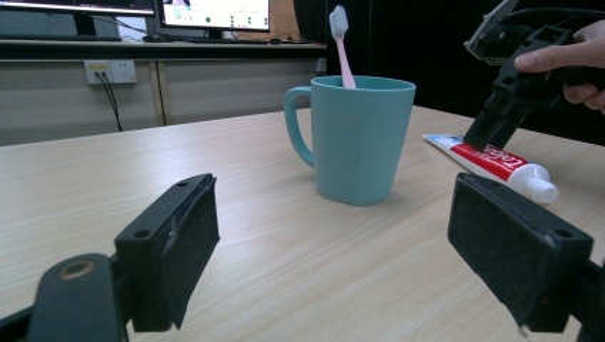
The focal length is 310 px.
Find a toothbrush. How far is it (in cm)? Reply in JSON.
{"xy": [338, 24], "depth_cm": 29.5}
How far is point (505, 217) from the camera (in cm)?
7.3
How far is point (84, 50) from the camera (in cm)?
99.1
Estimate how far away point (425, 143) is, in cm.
44.4
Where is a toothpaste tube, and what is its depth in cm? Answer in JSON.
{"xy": [492, 163], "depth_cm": 30.6}
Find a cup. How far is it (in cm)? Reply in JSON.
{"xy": [360, 116], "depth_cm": 23.1}
